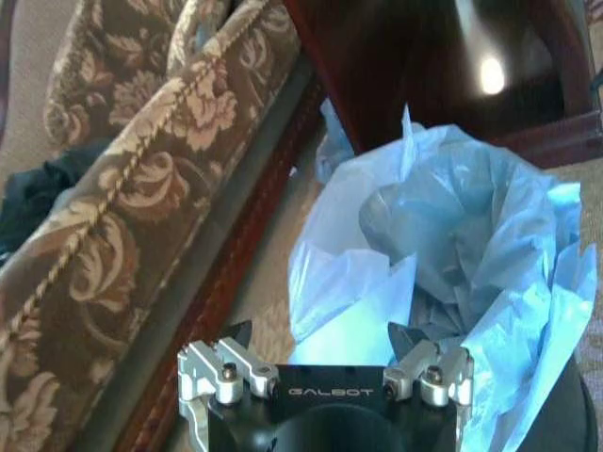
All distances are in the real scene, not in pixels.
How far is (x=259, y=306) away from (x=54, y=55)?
4.271 feet

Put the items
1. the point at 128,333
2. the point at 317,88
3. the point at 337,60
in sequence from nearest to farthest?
the point at 128,333, the point at 337,60, the point at 317,88

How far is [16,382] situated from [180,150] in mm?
420

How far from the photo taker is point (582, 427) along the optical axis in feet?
1.03

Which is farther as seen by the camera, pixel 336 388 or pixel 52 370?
pixel 52 370

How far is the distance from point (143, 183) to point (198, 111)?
7.67 inches

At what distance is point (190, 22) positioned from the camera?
105.3 cm

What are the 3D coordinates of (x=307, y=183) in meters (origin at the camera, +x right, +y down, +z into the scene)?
(0.006, -0.123, 1.085)

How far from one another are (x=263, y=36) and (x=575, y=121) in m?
0.78

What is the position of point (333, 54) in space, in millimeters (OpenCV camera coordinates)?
(58, -283, 658)

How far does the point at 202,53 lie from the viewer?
0.83 metres

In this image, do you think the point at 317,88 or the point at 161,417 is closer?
the point at 161,417

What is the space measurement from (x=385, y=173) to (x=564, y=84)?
1.291 ft

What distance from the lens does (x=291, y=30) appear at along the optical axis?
101.7 centimetres

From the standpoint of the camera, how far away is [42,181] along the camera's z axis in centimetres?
92.5

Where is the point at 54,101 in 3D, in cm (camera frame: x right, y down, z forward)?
(-91.8, -35.2, 111.1)

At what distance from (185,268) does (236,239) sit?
0.16m

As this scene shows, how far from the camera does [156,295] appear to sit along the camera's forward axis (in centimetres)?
63.2

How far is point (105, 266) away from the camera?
0.57 m

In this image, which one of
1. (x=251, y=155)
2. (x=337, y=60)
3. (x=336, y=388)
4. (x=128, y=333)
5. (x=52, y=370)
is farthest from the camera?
(x=251, y=155)

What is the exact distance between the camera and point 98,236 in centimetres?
57.7

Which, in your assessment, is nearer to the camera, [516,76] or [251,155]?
[516,76]

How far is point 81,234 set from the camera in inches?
22.30
